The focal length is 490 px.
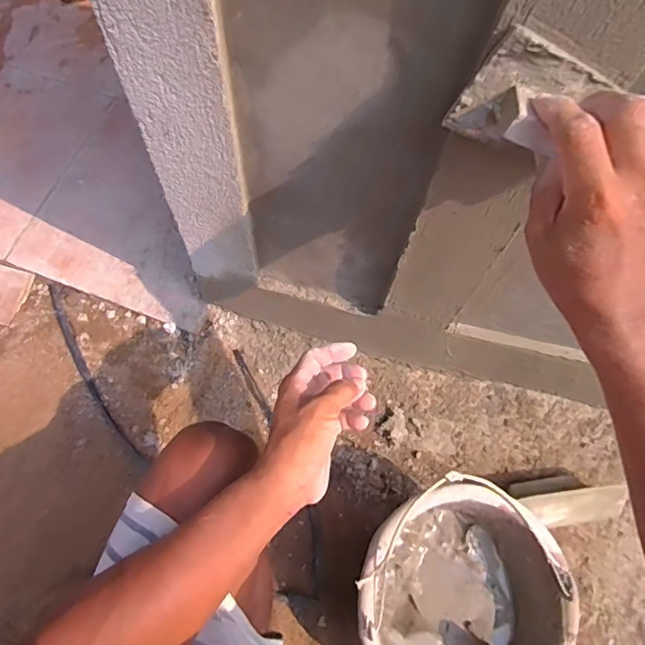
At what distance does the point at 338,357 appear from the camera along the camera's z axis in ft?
1.488

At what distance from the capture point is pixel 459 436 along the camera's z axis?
30.76 inches

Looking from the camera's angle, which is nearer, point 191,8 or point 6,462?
point 191,8

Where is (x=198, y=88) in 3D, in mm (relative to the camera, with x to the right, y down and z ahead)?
(-99, -187, 378)

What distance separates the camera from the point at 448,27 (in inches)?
12.57

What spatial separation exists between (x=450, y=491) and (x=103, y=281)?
605mm

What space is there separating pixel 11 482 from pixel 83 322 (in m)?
0.256

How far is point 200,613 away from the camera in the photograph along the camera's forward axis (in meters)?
0.368

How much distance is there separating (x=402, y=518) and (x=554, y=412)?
34.9 centimetres

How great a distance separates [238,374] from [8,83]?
29.82 inches

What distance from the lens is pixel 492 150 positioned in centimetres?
37.6

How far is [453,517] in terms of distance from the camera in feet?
2.243

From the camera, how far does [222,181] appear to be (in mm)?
478

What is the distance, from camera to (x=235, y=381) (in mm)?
769

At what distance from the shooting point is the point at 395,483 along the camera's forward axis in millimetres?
750

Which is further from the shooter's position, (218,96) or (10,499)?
(10,499)

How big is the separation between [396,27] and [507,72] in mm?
77

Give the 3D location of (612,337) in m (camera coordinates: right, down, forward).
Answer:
(0.167, 0.008, 0.297)

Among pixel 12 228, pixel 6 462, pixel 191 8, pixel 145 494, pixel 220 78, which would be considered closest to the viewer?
pixel 191 8

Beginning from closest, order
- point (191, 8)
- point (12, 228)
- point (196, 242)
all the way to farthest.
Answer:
1. point (191, 8)
2. point (196, 242)
3. point (12, 228)

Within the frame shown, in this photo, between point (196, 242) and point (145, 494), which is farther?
point (196, 242)

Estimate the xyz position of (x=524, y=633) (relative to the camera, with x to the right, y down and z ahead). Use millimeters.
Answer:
(234, 364, 612)

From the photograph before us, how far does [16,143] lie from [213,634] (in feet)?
2.932
